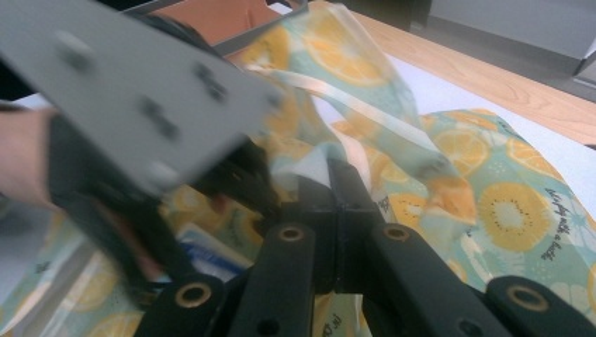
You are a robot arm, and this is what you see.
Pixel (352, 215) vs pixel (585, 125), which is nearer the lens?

pixel (352, 215)

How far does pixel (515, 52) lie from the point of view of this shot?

~1.470 metres

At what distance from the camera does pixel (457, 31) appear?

~1.667 metres

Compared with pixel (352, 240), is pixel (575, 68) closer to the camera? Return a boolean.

false

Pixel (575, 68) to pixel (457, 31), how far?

~0.569 metres

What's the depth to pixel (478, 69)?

~0.386 metres

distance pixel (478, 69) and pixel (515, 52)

~1.430 metres

